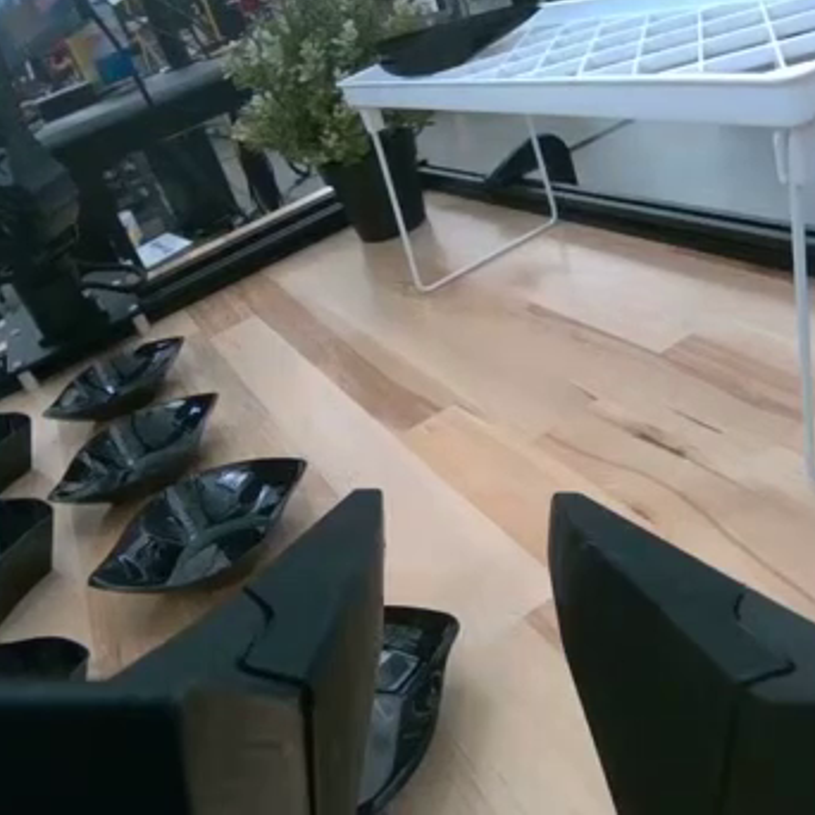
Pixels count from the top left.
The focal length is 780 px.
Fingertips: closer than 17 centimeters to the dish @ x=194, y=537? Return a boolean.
false
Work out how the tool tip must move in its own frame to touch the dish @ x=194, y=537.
left: 10.5 centimeters, down: 13.7 centimeters, forward: 22.0 centimeters
